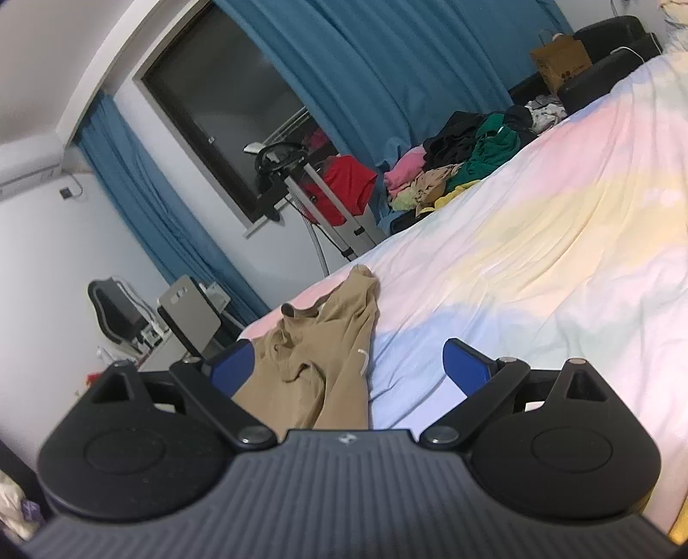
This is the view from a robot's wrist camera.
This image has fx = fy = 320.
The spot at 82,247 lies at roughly 143.2 cm from the camera.
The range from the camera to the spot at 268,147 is 118.6 cm.
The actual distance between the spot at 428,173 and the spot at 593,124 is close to 82.3 cm.
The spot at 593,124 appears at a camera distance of 45.3 cm.
